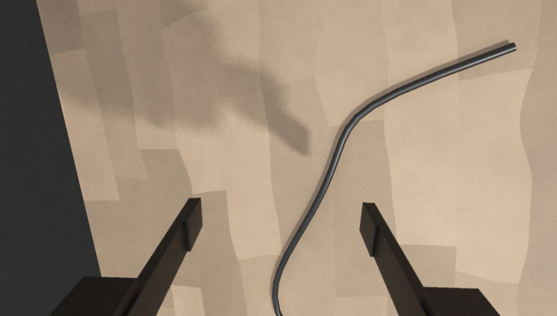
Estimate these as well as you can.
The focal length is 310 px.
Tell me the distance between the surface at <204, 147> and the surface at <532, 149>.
17.4 cm
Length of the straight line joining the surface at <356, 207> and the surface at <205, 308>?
13.7 cm
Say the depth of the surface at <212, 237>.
21.0 cm
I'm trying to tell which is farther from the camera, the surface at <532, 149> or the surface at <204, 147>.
the surface at <204, 147>
